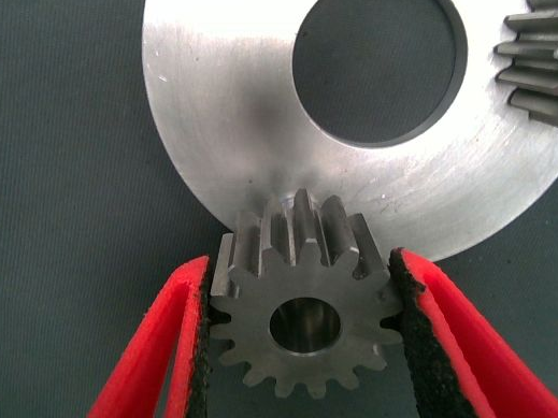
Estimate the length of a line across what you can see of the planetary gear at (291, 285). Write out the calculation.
Actual size ≈ 4.0 cm
Endpoints: (263, 214), (329, 379)
Size in pixels = √((329 − 263)² + (379 − 214)²) = 178 px
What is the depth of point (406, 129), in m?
0.132
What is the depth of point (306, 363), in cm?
9.2
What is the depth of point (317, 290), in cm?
8.4
